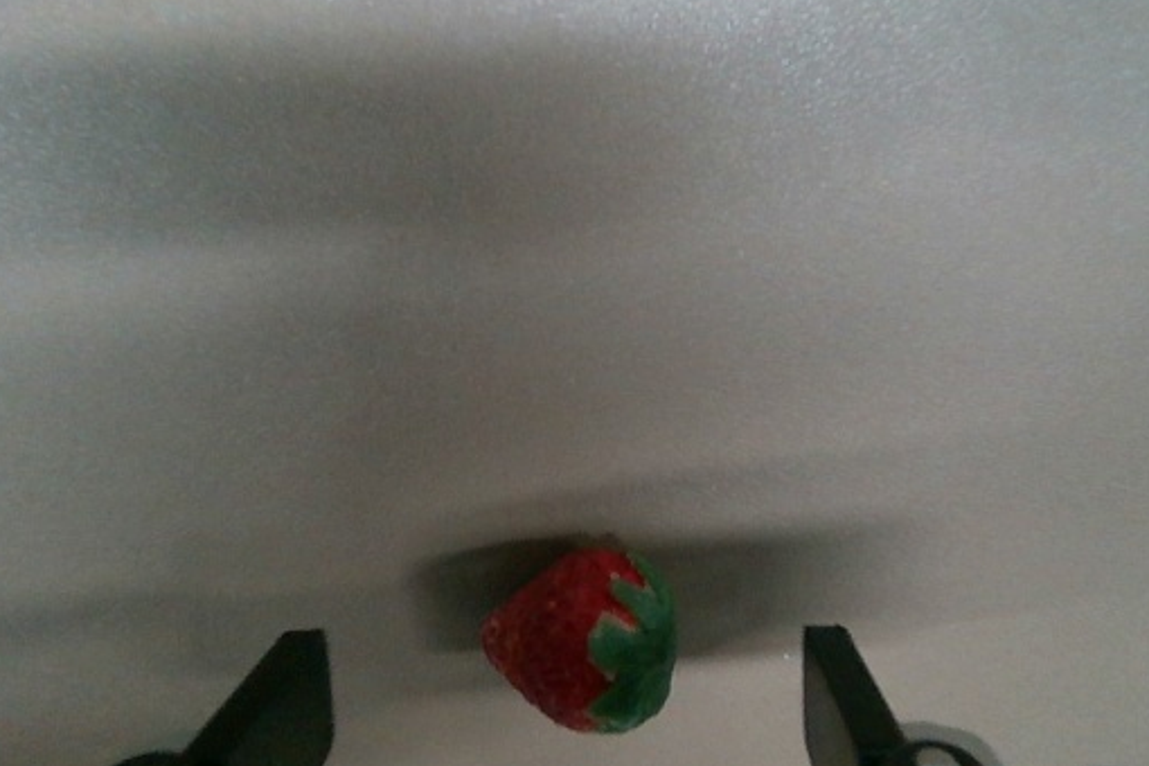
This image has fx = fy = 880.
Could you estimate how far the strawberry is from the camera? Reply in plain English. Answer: From where the picture was taken, the strawberry is about 6 inches away.
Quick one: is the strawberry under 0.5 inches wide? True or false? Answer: False
